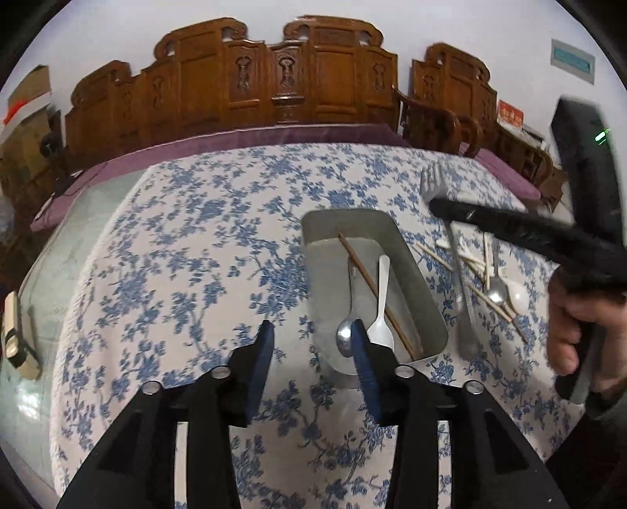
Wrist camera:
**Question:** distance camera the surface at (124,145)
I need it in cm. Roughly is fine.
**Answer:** 95

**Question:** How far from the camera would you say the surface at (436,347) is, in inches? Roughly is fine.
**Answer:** 8

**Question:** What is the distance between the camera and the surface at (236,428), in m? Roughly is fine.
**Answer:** 0.18

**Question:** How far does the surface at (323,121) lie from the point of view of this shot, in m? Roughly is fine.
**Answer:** 1.09

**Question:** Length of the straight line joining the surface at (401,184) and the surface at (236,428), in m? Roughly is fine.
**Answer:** 0.51

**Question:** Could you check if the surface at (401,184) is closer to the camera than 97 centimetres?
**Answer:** yes

